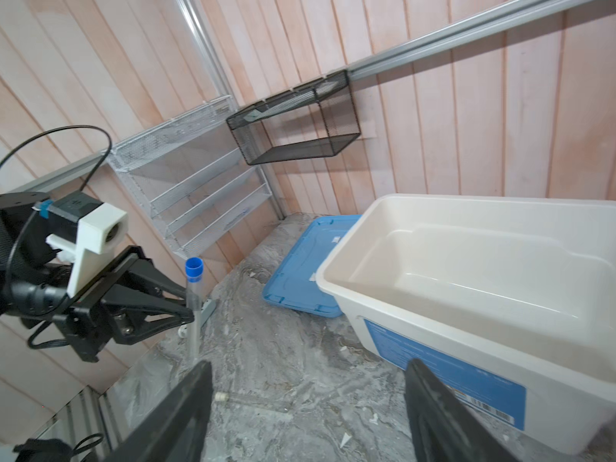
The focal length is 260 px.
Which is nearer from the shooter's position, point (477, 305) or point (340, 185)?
point (477, 305)

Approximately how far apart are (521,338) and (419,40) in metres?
0.462

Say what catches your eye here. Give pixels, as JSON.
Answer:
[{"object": "clear blue-capped test tube", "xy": [193, 295]}]

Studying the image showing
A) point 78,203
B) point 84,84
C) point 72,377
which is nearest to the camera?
point 78,203

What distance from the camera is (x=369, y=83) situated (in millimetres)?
563

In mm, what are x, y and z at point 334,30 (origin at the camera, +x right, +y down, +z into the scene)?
(57, -401, 544)

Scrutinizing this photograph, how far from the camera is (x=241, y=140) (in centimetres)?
72.4

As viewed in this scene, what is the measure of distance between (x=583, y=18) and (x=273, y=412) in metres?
0.701

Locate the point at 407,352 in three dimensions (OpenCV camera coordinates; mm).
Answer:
(133, 152, 347)

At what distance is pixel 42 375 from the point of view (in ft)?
1.981

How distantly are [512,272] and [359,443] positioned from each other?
32.9cm

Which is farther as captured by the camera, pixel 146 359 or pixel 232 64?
pixel 232 64

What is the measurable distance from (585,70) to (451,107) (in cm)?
17.4

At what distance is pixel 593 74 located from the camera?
0.362 m

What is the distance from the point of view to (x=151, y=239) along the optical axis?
29.13 inches

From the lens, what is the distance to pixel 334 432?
1.251 feet

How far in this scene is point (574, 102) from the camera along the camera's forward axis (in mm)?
387

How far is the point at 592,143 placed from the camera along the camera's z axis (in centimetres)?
39.9
